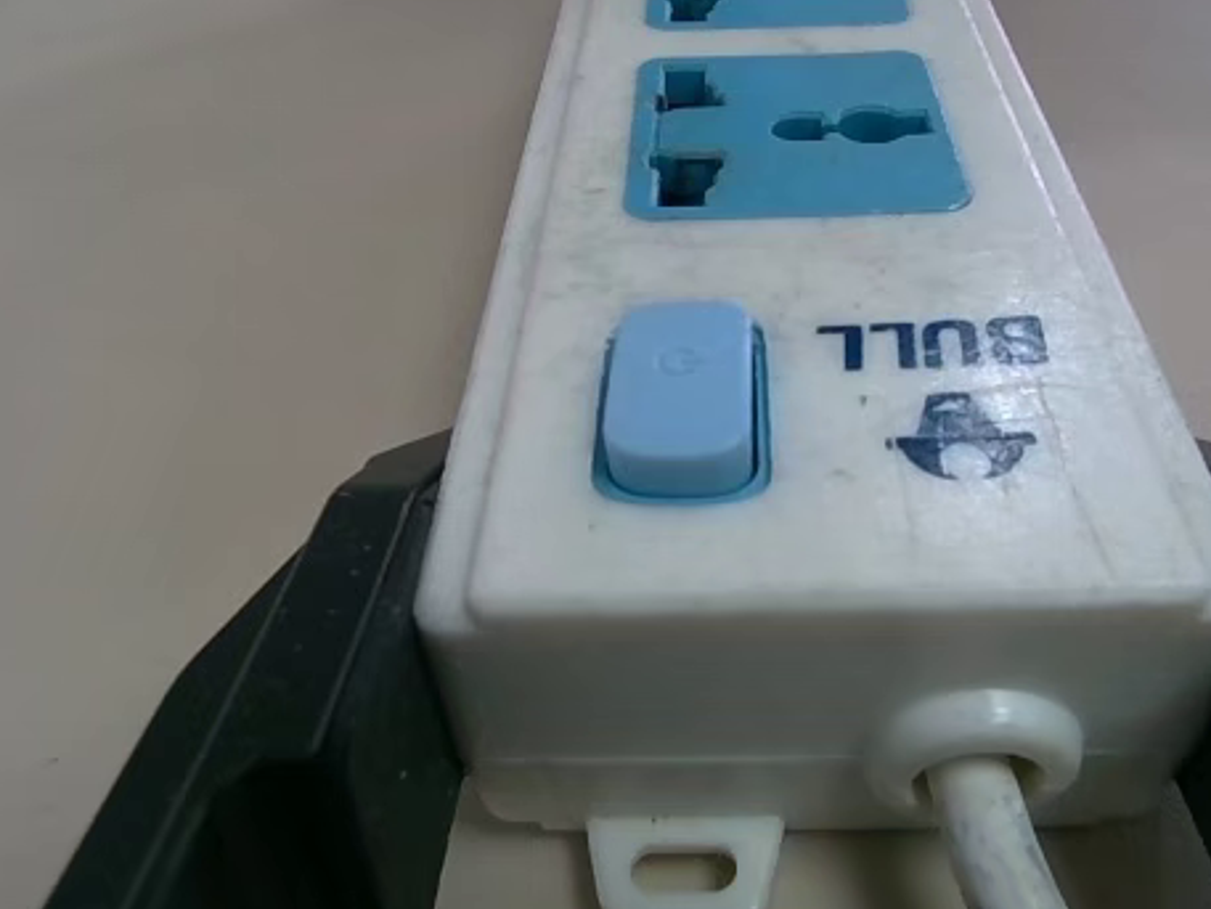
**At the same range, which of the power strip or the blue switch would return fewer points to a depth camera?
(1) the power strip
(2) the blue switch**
(2)

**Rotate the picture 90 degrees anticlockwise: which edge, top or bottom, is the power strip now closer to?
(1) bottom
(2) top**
(2)

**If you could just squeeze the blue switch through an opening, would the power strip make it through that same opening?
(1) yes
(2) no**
(2)

